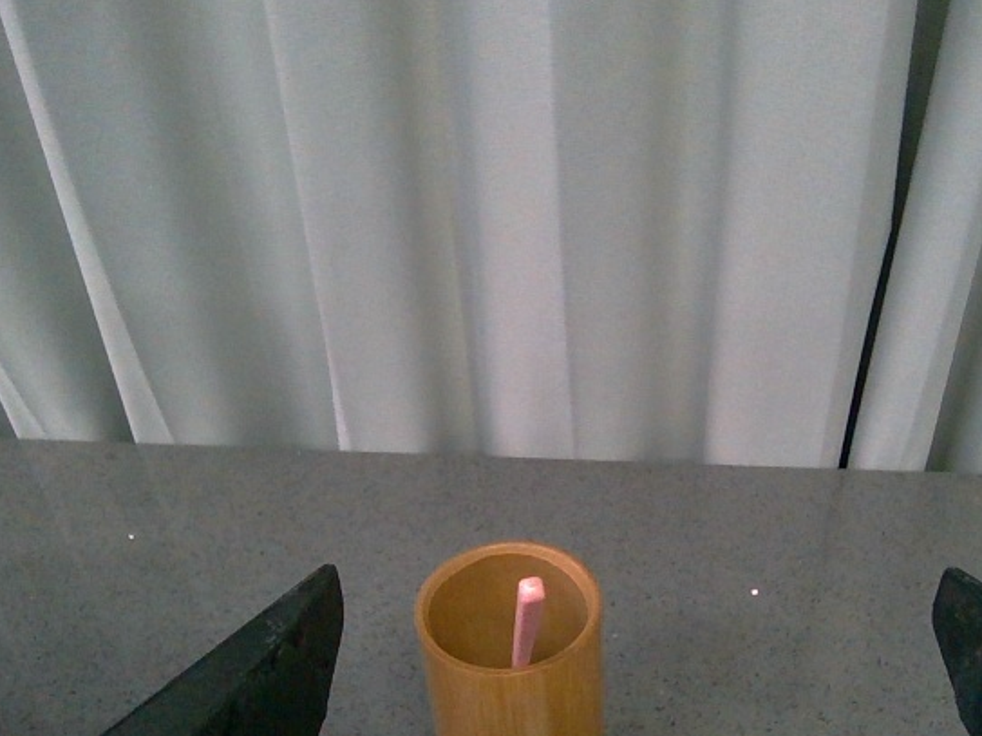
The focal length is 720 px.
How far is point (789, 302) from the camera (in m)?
0.552
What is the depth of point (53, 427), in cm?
68.9
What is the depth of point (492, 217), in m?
0.547
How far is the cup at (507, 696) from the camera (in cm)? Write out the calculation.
Actual span ≈ 7.4 cm
Endpoints: (429, 696), (601, 696)
Span in the image = 601 − 429 = 172 px
Distance = focal length × actual span / span in the image = 720 × 7.4 / 172 = 31.0 cm
